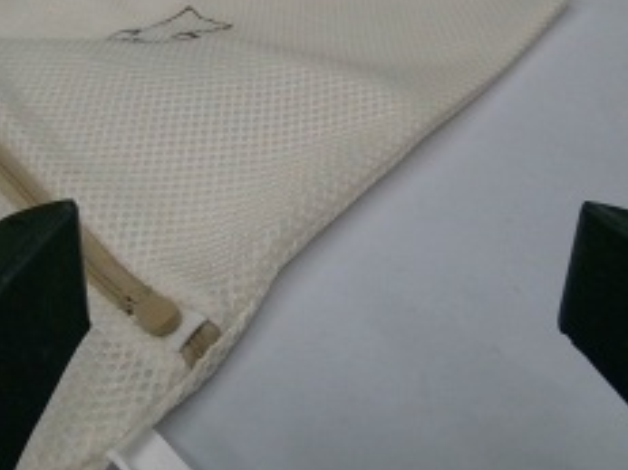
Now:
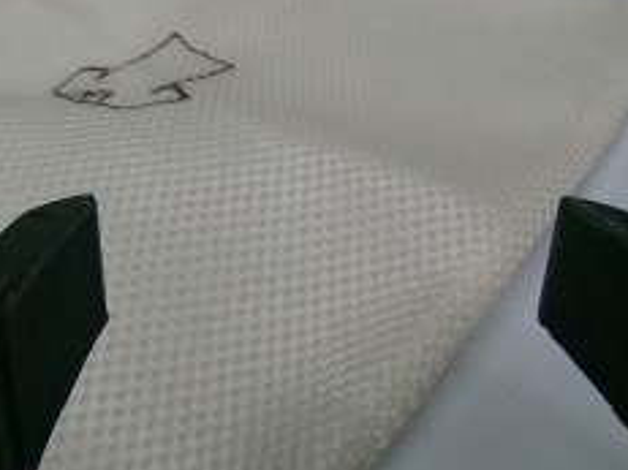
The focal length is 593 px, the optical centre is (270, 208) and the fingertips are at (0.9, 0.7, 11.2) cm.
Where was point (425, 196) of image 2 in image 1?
[371, 91]
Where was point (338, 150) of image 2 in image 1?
[310, 65]
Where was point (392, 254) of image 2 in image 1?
[347, 124]
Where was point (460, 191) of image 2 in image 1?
[396, 88]
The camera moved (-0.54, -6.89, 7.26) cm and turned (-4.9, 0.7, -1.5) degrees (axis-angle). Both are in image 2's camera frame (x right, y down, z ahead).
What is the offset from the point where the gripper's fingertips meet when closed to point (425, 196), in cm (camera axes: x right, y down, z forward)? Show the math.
In image 1: (371, 91)
Lens distortion: small
With the camera's turn undone = (371, 91) rotated by (4.9, -0.7, 1.5) degrees = (369, 40)
Shift in y = 40 - 196 = -156 px
Pixels from centre = 40 - 208 = -168 px
Depth = (focal length · move down - pixels from centre · move ahead) / shift = (593 · (-6.89) - (-168) · 7.26) / (-156) = (-4085.77 - (-1219.68)) / (-156) = -2866.09 / (-156) = 18.4 cm
Right of the camera = (x - centre x) · depth / focal length = (425 - 270) · 18.4 / 593 = 4.8 cm
Down from the camera = (y - centre y) · depth / focal length = (196 - 208) · 18.4 / 593 = -0.4 cm
From the fingertips = (right, down, depth) - fingertips = (4.8, -0.4, 18.4) - (0.9, 0.7, 11.2) = (3.9, -1.1, 7.2) cm
Between the fingers? no
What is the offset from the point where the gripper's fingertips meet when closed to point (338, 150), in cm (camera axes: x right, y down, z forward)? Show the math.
In image 1: (310, 65)
Lens distortion: small
With the camera's turn undone = (310, 65) rotated by (4.9, -0.7, 1.5) degrees = (308, 11)
Shift in y = 11 - 150 = -139 px
Pixels from centre = 11 - 208 = -197 px
Depth = (focal length · move down - pixels from centre · move ahead) / shift = (593 · (-6.89) - (-197) · 7.26) / (-139) = (-4085.77 - (-1430.22)) / (-139) = -2655.55 / (-139) = 19.1 cm
Right of the camera = (x - centre x) · depth / focal length = (338 - 270) · 19.1 / 593 = 2.2 cm
Down from the camera = (y - centre y) · depth / focal length = (150 - 208) · 19.1 / 593 = -1.9 cm
From the fingertips = (right, down, depth) - fingertips = (2.2, -1.9, 19.1) - (0.9, 0.7, 11.2) = (1.3, -2.6, 7.9) cm
Between the fingers? no
